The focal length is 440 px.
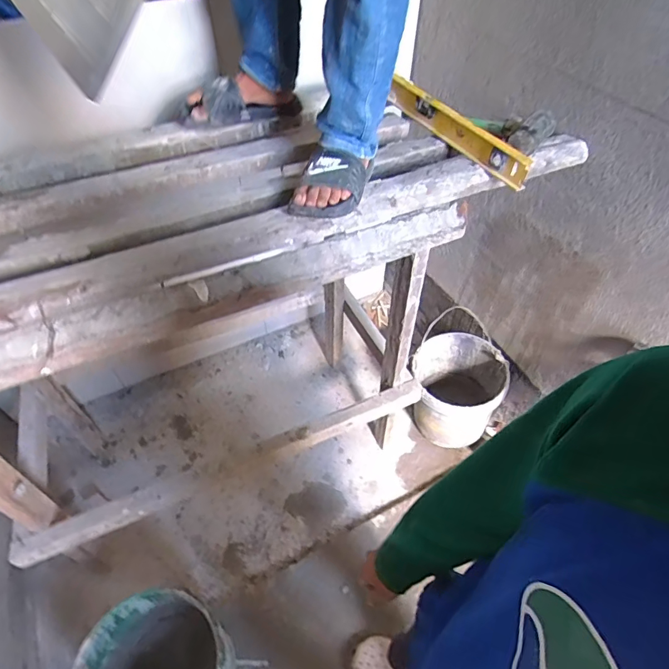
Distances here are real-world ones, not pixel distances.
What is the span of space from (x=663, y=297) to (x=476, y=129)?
550 mm

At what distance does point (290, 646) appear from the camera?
1223 millimetres

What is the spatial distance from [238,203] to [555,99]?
783mm

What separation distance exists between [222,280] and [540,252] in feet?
2.979

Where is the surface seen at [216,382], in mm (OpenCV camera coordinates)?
(-483, 198, 1803)

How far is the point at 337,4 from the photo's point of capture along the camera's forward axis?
59.7 cm

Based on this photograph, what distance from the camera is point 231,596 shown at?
1313mm

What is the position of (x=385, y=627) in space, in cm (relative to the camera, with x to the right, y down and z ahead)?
(14.5, 82.3, 123.3)

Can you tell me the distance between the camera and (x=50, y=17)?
35.7cm

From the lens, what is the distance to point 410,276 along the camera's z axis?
1024 mm

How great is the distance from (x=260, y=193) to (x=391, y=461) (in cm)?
112.7

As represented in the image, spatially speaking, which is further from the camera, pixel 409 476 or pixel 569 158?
pixel 409 476

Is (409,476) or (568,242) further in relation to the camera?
(409,476)

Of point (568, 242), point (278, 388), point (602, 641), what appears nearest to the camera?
point (602, 641)

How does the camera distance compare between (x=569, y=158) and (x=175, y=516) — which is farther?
(x=175, y=516)

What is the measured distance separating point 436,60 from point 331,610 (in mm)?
1607

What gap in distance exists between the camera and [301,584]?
4.362ft

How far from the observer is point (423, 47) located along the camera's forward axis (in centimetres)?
122.7

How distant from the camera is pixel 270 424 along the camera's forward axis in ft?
5.569

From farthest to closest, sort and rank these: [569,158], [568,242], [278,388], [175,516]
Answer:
[278,388] → [175,516] → [568,242] → [569,158]

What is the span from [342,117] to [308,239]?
20.7 centimetres

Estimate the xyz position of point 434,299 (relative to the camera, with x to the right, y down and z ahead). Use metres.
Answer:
(0.401, -0.140, 1.763)

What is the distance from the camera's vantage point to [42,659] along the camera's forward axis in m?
1.201
